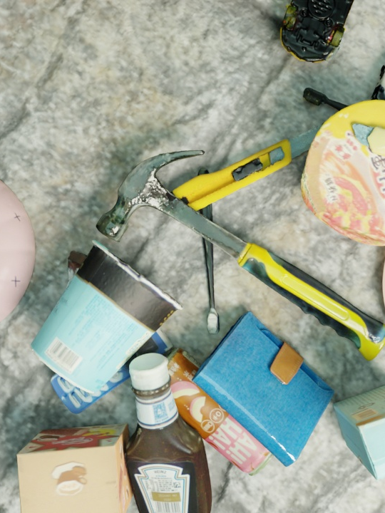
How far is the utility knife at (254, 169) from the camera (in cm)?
69.9
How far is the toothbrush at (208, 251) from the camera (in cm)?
70.4
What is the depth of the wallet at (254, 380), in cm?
67.4
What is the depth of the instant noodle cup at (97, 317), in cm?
64.1
